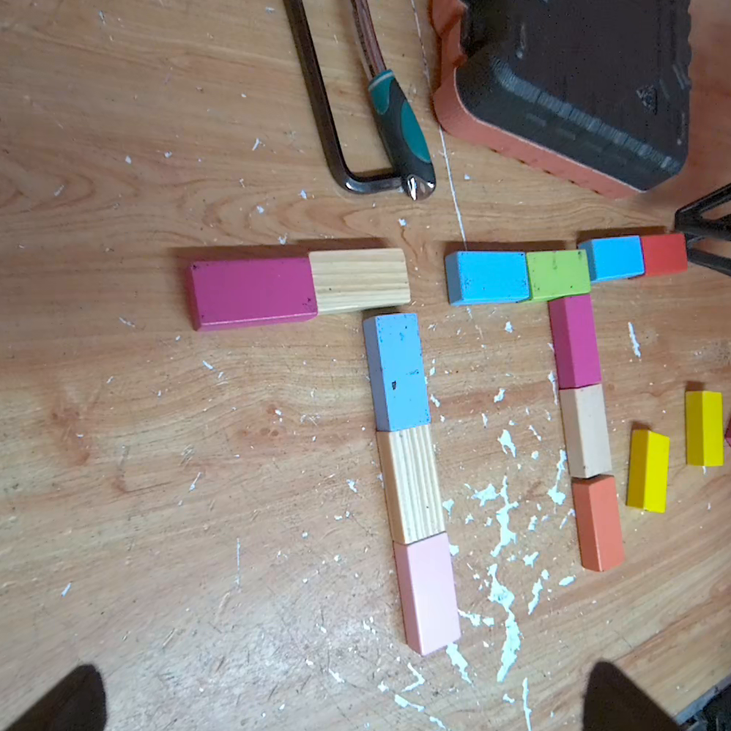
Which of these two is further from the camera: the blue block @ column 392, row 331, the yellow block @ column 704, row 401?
The yellow block.
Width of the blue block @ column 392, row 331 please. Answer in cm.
3.1 cm.
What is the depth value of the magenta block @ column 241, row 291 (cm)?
23.3 cm.
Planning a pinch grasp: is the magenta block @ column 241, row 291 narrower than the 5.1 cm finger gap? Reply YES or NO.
YES.
